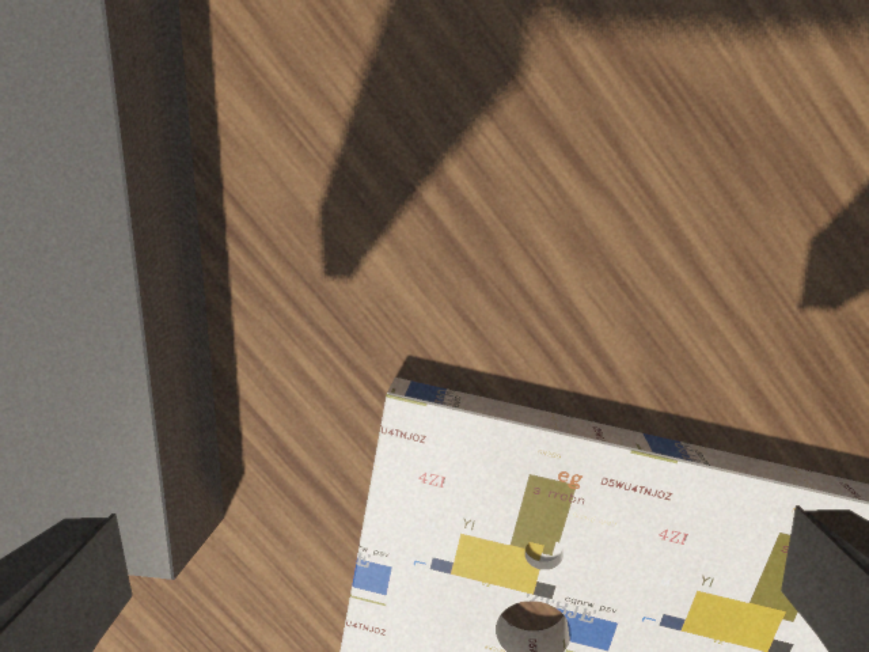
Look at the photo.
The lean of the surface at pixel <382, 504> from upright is 90°.
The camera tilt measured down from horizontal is 73°.
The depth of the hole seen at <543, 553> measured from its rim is 0.3 centimeters.
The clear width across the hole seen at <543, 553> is 1.0 centimeters.
